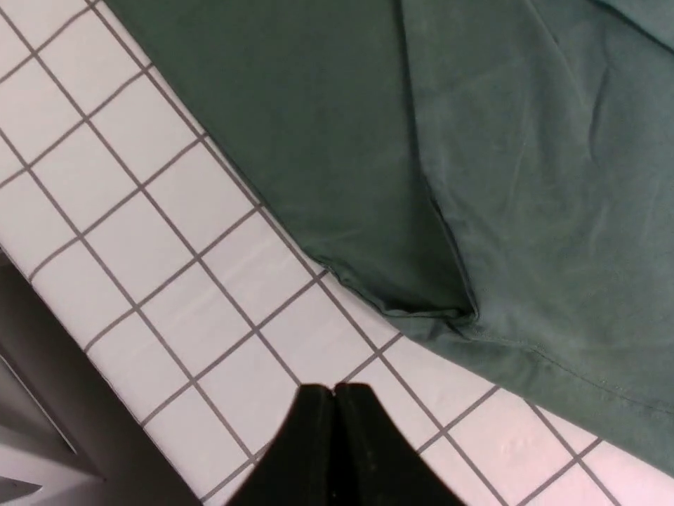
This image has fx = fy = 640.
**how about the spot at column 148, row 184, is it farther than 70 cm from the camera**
Nope

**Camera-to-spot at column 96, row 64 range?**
Approx. 33.7 cm

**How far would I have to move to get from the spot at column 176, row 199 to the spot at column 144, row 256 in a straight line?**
Approx. 3.4 cm

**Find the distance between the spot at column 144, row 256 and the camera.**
Approx. 32.4 cm

